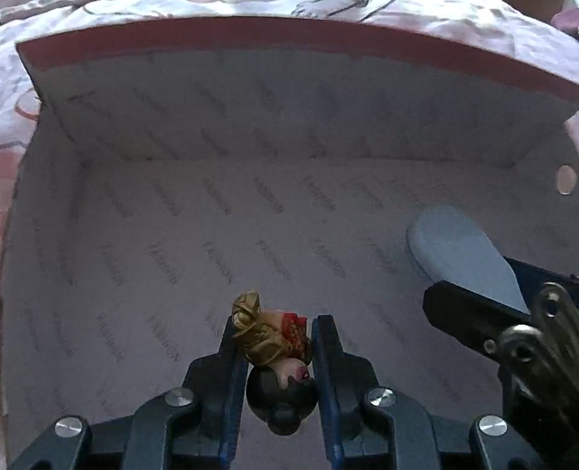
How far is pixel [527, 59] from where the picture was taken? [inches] 11.0 inches.
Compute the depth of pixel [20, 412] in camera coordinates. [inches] 3.8 inches.
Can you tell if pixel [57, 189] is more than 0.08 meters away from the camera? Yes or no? Yes.
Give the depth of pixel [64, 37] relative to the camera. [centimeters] 10.1 centimeters.
